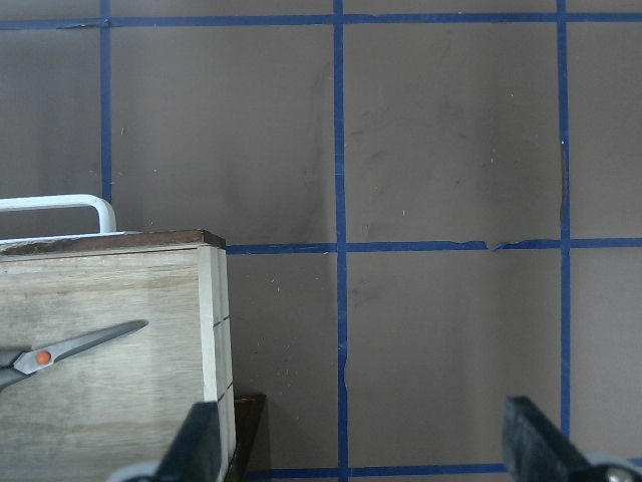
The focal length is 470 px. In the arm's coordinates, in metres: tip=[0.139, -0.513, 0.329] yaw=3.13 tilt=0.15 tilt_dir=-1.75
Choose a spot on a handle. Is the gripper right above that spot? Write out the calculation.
Handle: pixel (65, 200)
Where the gripper would land: (330, 312)
Error right in the image ≈ -0.246 m
Error up in the image ≈ 0.116 m
Image right, in the arm's axes = (cos(yaw), sin(yaw)) = (cos(3.13), sin(3.13)) = (-1.000, 0.012)
Image up, in the arm's axes = (-sin(yaw), cos(yaw)) = (-0.012, -1.000)
Move = error right × image right + error up × image up = -0.246 × (-1.000, 0.012) + 0.116 × (-0.012, -1.000) = (0.245, -0.119) m
Target = tip + move = (0.139, -0.513) + (0.245, -0.119) = (0.384, -0.632) m
Length of the move = √(0.245² + (-0.119)²) = 0.272 m
Lined up (within 0.02 m)? 0.272 ≥ 0.02, so no
